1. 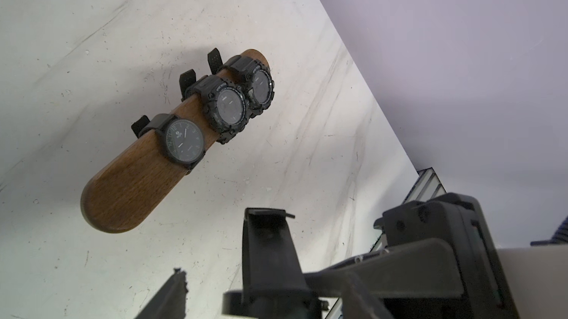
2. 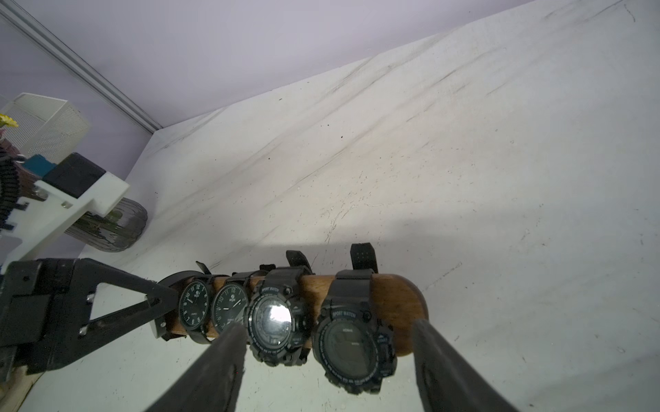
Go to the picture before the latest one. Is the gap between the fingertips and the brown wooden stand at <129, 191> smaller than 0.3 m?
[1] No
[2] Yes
2

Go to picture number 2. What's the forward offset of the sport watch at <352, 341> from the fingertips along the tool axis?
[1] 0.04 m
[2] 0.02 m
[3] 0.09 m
2

